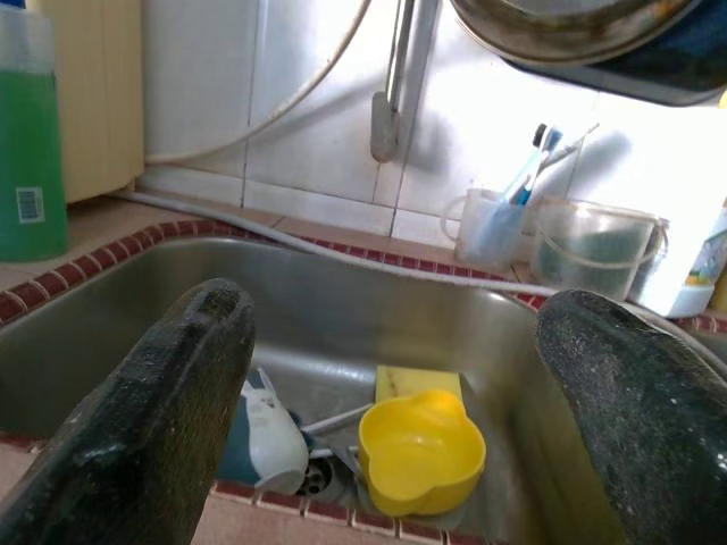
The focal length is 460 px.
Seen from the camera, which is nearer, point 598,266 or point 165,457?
point 165,457

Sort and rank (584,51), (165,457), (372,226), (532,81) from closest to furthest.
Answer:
(165,457), (584,51), (532,81), (372,226)

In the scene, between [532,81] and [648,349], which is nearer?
[648,349]

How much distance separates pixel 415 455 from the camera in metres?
0.38

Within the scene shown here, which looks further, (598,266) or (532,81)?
(532,81)

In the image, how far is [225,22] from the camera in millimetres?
500

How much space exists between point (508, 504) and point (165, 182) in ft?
1.68

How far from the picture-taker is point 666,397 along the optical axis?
0.07 m

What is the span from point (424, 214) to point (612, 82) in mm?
237

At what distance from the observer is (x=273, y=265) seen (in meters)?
0.49

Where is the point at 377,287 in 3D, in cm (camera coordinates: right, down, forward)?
(1.0, 1.8, 48.8)

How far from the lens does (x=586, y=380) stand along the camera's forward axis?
83mm

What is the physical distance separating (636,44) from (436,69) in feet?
0.62

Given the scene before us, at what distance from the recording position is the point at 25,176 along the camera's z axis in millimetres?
318

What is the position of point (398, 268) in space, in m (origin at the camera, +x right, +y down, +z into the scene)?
(0.031, -0.003, 0.478)

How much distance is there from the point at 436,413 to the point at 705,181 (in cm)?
33.1

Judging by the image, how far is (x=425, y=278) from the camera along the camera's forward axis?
0.47m

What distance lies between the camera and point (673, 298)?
0.45 meters

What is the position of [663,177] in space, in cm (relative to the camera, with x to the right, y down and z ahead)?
(30.2, -9.6, 46.6)

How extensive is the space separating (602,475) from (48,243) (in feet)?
1.29

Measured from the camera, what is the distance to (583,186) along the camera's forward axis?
523mm

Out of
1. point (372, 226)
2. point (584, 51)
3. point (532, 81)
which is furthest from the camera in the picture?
point (372, 226)

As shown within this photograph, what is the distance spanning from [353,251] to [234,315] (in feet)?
1.35
